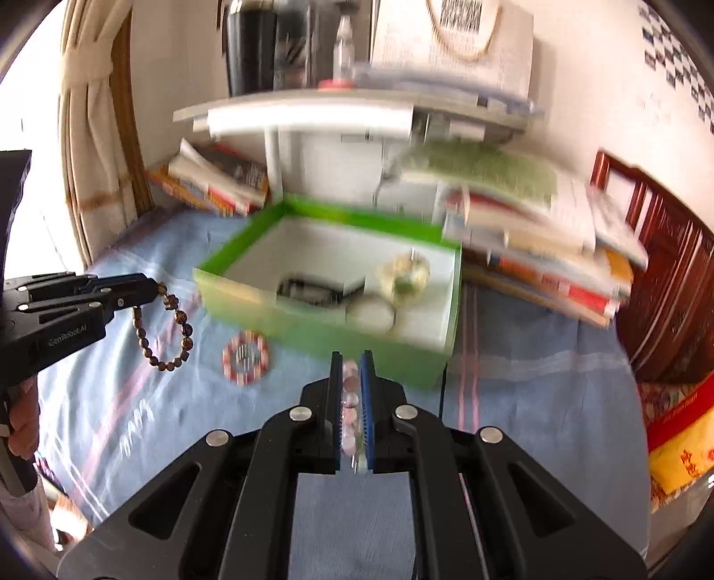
Tell me whether pixel (x=239, y=234) is closer to the camera than pixel (x=139, y=384). No.
Tell me whether pixel (x=398, y=494) is closer to the camera than pixel (x=297, y=364). Yes.
Tell me whether pixel (x=159, y=360) is closer to the camera than pixel (x=497, y=300). Yes.
